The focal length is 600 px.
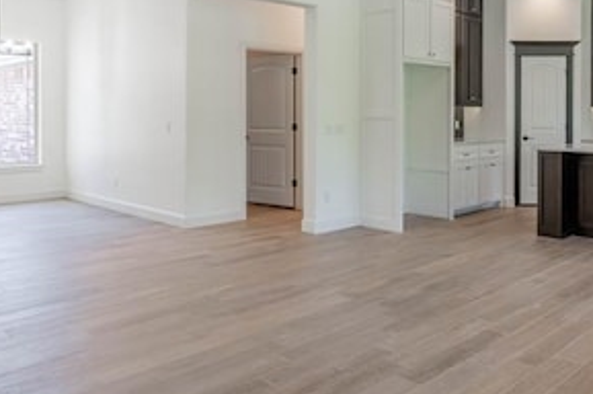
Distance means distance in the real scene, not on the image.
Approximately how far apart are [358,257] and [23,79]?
20.5ft

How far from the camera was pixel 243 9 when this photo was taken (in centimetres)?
709

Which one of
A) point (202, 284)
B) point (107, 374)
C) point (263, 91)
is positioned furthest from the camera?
point (263, 91)

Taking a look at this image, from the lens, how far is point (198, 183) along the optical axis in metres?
6.90

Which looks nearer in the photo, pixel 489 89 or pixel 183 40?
pixel 183 40

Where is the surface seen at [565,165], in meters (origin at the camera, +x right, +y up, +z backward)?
(2.76, 0.35, -6.09)

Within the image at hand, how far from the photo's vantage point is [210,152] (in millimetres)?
6979

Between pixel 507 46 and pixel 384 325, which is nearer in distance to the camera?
pixel 384 325

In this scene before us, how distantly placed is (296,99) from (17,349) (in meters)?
5.49

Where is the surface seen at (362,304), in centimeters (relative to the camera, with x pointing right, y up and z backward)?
(45, -71, -418)

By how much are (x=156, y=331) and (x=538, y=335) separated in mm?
2272

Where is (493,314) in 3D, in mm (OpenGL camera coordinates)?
(1277, -739, -3984)

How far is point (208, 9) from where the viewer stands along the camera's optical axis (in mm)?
6719

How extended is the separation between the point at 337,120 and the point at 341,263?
1.90m

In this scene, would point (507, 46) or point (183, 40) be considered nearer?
point (183, 40)

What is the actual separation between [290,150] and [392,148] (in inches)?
88.1

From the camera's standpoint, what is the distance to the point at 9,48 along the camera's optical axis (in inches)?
288

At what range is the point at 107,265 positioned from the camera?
17.3ft

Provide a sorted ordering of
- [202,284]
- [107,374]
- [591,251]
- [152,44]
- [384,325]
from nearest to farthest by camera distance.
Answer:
1. [107,374]
2. [384,325]
3. [202,284]
4. [591,251]
5. [152,44]

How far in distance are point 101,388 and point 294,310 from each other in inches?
55.4

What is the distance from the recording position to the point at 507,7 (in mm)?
7871

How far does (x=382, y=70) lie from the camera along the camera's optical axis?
6.40 meters

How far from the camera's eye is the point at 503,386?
119 inches
